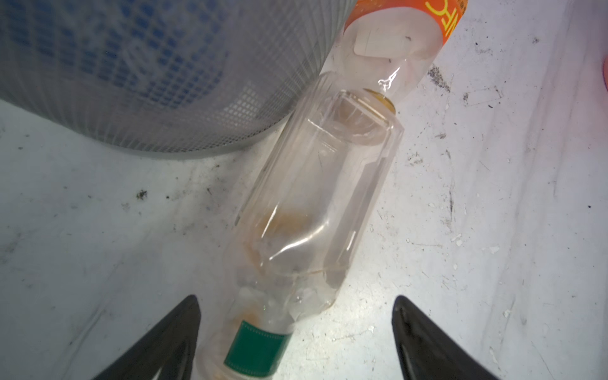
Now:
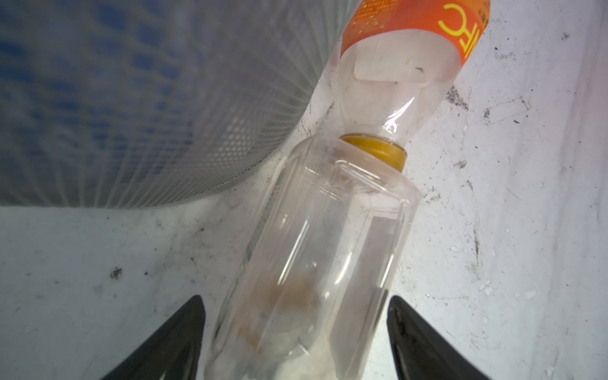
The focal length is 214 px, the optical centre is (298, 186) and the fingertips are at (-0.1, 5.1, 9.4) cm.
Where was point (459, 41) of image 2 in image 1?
[441, 19]
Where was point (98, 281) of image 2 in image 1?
[126, 199]
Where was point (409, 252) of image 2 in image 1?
[393, 203]
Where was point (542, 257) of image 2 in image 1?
[505, 220]
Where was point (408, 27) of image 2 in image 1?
[401, 5]
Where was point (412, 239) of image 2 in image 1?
[397, 193]
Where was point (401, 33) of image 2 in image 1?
[395, 10]
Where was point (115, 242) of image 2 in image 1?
[142, 169]
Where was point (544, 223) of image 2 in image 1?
[509, 193]
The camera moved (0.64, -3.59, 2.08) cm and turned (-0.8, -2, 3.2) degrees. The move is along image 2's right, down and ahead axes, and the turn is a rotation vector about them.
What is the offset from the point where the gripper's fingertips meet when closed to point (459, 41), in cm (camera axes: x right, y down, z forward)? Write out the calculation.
Match in image 1: (441, 19)
Lens distortion: small, but non-square pixels can throw off triangulation
Estimated depth ~ 11.0 cm
Right of the camera ~ 8.3 cm
Down from the camera ~ -7.0 cm
Offset = (right, down, depth) - fingertips = (8.3, -7.0, 11.0) - (-0.1, 5.1, 9.4) = (8.4, -12.1, 1.6) cm
Would closing now pinch that exact spot? no
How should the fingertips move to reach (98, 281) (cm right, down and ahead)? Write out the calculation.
Match in image 1: (126, 199)
Lens distortion: small
Without the rotation = (126, 199) rotated by (0.8, 2, -3.2) degrees = (139, 205)
Parallax in y = 205 - 281 = -76 px
Pixels from centre = 205 - 186 = 19 px
Depth = (focal length * move down - pixels from centre * move ahead) / parallax = (214 * (-3.59) - 19 * 2.08) / (-76) = (-768.26 - 39.52) / (-76) = -807.78 / (-76) = 10.6 cm
Right of the camera ~ -9.9 cm
Down from the camera ~ 4.4 cm
Offset = (right, down, depth) - fingertips = (-9.9, 4.4, 10.6) - (-0.1, 5.1, 9.4) = (-9.8, -0.7, 1.2) cm
Would closing now pinch that exact spot? no
